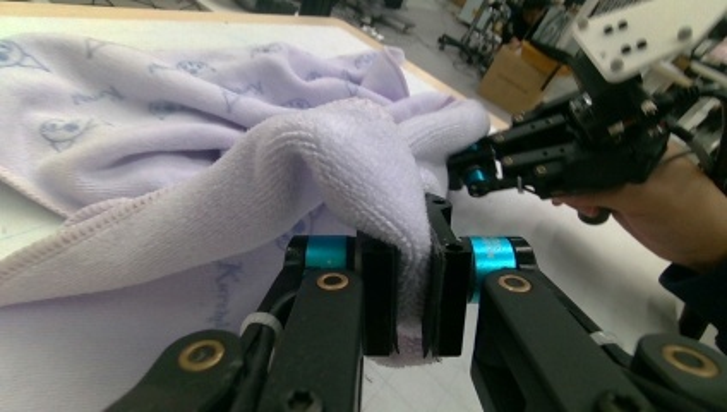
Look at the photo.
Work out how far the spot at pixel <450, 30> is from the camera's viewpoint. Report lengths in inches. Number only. 156.0
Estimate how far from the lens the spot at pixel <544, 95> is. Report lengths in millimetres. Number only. 2554
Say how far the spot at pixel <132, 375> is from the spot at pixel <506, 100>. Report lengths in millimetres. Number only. 2836
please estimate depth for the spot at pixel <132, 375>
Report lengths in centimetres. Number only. 13.4
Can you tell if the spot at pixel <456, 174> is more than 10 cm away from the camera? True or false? True
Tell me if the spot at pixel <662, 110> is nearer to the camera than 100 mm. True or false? False
